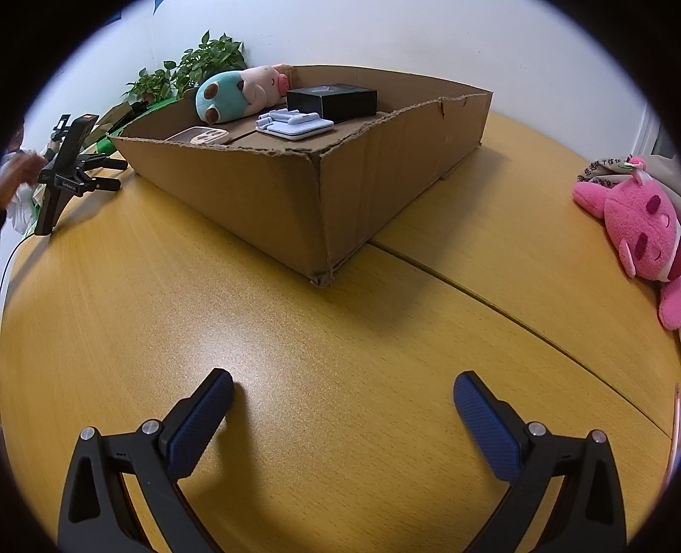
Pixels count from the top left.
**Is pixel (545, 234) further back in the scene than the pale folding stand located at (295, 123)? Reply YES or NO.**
NO.

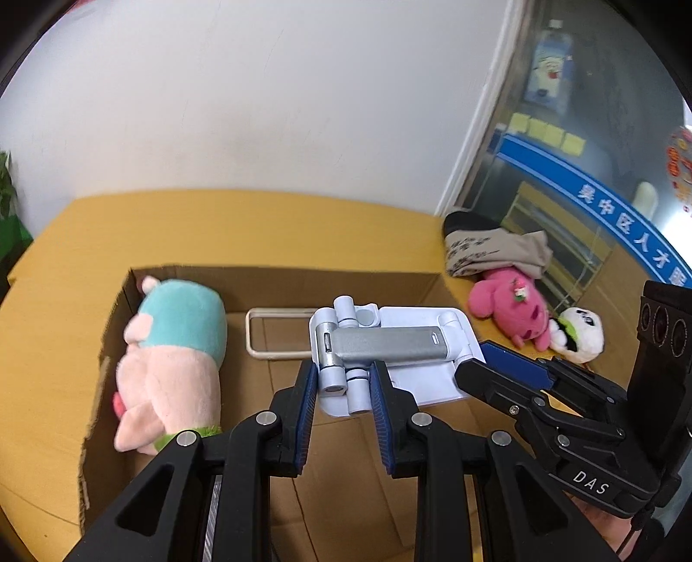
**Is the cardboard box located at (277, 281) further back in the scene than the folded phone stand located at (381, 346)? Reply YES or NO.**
YES.

